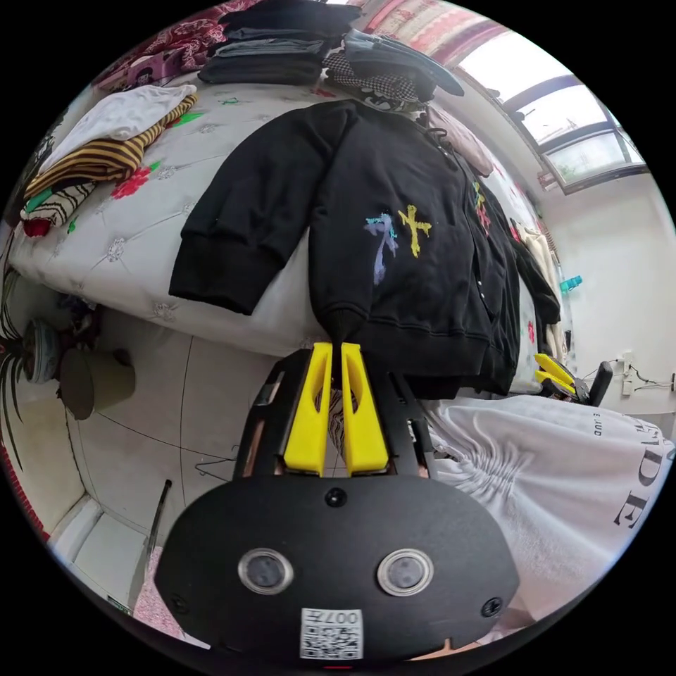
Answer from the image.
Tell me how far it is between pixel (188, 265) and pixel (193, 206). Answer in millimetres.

152

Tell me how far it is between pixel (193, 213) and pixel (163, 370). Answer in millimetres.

1008

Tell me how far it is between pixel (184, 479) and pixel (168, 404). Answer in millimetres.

452

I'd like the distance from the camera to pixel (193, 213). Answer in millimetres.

207

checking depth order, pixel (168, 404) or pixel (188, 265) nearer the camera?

pixel (188, 265)

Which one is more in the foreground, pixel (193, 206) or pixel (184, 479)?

pixel (193, 206)

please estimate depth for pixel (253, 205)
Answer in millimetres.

244

